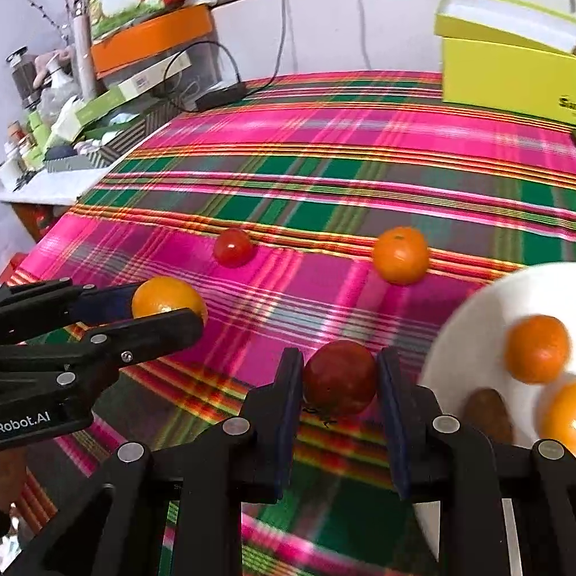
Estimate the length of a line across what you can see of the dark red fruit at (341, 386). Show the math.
True size: about 2.6 cm
Edges: (330, 342), (350, 418)
Apparent size = sqrt((350 - 330)^2 + (418 - 342)^2) = 79 px
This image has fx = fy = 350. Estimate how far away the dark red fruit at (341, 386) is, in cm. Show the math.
Distance = focal length * true size / apparent size = 350 * 2.6 / 79 = 11.5 cm
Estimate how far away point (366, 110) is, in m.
0.43
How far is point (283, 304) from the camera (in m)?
0.22
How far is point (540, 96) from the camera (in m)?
0.36
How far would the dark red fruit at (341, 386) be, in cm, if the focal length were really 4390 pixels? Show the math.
Distance = focal length * true size / apparent size = 4390 * 2.6 / 79 = 144.5 cm
